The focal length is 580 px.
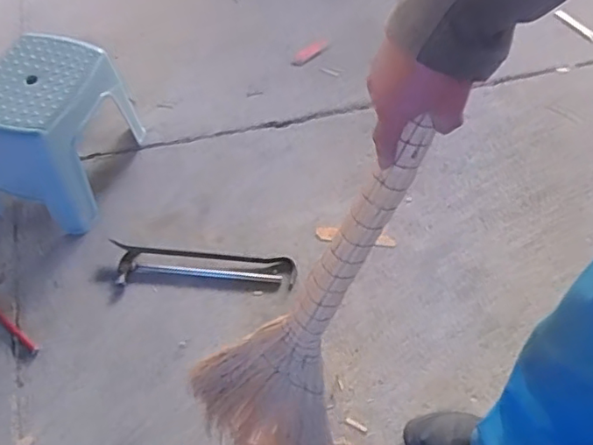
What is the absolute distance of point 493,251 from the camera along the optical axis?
4.442ft

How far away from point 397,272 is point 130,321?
0.60 meters

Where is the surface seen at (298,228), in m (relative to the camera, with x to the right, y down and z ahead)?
(0.004, 0.013, 1.370)

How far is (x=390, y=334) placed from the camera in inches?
48.70

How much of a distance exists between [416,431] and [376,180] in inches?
25.85

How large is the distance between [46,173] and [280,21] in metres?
1.04

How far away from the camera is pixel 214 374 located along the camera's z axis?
0.96 m

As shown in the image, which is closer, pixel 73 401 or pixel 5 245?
pixel 73 401

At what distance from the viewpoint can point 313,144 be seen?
4.966ft

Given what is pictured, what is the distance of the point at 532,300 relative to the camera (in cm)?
127.8

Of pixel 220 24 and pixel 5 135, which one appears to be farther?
pixel 220 24

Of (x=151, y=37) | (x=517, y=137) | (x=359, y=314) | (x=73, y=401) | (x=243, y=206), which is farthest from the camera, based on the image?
(x=151, y=37)

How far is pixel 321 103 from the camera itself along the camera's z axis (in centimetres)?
158.7

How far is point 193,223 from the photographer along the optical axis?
4.456 feet

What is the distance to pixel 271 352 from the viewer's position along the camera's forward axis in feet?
2.82

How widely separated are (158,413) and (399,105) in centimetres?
87.2

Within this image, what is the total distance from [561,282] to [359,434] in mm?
583

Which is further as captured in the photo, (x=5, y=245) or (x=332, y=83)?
(x=332, y=83)

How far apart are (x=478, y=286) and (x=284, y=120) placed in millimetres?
660

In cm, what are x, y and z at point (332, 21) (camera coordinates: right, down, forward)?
(12.4, -69.5, 199.9)

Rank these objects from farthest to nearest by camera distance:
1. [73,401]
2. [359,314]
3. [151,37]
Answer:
1. [151,37]
2. [359,314]
3. [73,401]

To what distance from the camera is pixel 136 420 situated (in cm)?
112.4

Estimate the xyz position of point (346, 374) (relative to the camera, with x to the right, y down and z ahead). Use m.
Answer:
(0.102, 0.310, 1.179)
